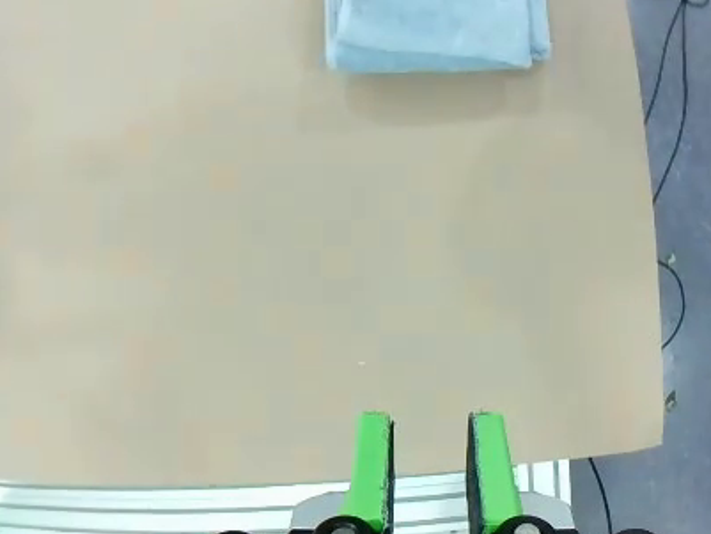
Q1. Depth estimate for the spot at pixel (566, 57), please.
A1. 0.54 meters

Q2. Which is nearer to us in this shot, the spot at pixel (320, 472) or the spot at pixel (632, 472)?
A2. The spot at pixel (320, 472)

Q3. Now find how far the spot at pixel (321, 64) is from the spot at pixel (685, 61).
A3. 1.19 meters

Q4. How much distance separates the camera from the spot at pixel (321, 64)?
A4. 0.56 meters

